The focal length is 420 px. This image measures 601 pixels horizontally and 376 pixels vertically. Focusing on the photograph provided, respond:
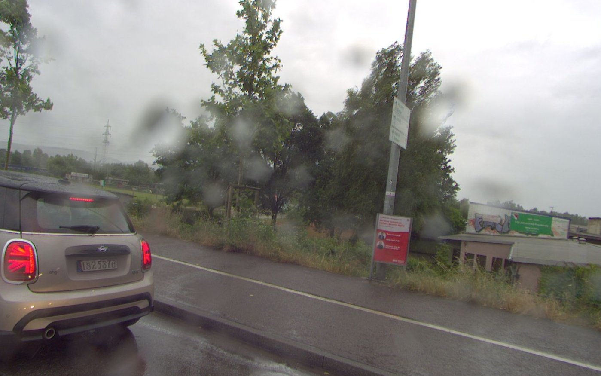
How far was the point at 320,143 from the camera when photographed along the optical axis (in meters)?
40.4

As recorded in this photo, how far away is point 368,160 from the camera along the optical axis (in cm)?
3304

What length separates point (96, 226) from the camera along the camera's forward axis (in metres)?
3.75

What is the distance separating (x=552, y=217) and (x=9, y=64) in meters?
52.9

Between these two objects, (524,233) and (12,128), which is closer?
(12,128)

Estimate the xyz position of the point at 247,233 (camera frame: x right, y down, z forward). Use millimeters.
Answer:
(-1239, 1024, 9720)

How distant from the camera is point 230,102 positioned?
10702mm

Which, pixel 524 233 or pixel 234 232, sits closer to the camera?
pixel 234 232

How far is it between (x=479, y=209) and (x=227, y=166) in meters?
32.0

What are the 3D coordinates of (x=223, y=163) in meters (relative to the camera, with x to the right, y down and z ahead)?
(-8.46, -2.56, 45.91)

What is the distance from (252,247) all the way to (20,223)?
6527mm

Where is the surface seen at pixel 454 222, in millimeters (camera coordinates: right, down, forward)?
(19020, 4165, 54511)

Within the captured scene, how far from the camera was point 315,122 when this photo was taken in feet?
135

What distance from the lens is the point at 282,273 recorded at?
7723 millimetres

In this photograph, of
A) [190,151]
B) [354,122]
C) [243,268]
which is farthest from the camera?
[190,151]

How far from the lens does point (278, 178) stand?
4028 cm

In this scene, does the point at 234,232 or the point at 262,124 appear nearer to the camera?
the point at 234,232

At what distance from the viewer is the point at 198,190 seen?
40568mm

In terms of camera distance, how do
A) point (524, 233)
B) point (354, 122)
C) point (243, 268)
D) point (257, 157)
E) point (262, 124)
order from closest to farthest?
1. point (243, 268)
2. point (262, 124)
3. point (354, 122)
4. point (257, 157)
5. point (524, 233)

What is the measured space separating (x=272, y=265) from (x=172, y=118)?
37195 mm

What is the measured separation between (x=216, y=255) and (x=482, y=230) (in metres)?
50.3

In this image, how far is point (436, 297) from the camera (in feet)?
24.7

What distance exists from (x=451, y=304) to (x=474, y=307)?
0.38 meters
